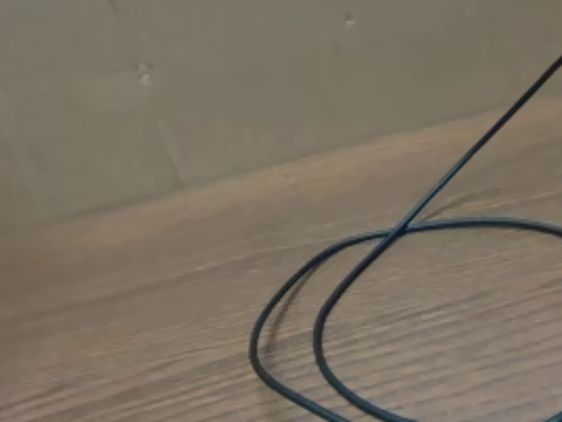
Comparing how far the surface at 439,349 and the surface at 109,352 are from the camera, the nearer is the surface at 439,349.
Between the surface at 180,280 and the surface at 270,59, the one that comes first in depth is the surface at 180,280.
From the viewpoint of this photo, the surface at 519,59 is 59 centimeters away.
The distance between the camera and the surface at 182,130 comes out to 64 centimeters.
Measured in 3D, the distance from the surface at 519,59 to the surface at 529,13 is 4 centimeters.
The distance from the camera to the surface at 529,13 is 57 centimeters.
